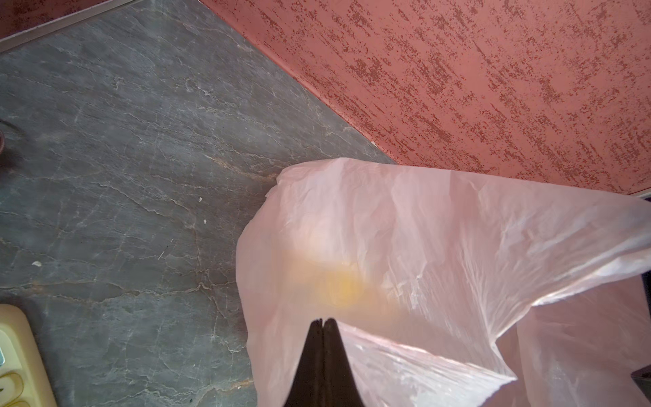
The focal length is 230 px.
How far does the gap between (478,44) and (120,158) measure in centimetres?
61.2

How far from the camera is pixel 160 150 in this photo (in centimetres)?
29.6

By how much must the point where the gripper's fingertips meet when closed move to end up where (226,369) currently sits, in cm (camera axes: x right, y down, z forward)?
(-10.1, 11.4, 14.7)

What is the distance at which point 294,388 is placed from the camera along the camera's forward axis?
6.3cm

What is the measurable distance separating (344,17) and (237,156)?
1.117 feet

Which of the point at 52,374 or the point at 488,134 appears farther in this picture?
the point at 488,134

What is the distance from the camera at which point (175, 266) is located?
0.832 feet

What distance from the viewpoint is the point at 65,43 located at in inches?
11.17

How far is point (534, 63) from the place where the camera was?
1.458 feet

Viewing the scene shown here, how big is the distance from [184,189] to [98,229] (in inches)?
3.53

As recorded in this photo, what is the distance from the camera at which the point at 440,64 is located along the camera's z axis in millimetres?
477

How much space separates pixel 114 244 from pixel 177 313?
0.090 metres

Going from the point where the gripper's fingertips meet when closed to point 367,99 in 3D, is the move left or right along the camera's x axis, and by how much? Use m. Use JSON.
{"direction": "right", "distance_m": 0.111}

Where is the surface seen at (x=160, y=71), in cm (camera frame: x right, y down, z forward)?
(-24.3, -18.4, 34.3)

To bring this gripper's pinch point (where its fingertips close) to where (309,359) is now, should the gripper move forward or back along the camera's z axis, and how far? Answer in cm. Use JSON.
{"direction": "back", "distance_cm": 2.1}

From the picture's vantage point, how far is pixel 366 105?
57.4 cm

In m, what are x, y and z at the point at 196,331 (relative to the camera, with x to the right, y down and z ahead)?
(-0.133, 0.126, 0.240)

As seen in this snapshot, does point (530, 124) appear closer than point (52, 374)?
No

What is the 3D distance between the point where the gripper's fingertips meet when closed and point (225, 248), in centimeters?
23.2

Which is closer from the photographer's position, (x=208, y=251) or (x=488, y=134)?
(x=208, y=251)

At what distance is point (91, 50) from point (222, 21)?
10.13 inches

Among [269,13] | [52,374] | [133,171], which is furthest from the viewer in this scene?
[269,13]

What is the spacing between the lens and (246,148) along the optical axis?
375 mm

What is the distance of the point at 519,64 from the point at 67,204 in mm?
724

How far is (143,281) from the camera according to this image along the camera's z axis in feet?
0.763

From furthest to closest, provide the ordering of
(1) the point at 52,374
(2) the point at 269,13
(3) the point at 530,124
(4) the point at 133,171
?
(3) the point at 530,124 > (2) the point at 269,13 > (4) the point at 133,171 > (1) the point at 52,374

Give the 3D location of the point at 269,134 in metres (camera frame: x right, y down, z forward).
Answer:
(-0.097, -0.116, 0.417)
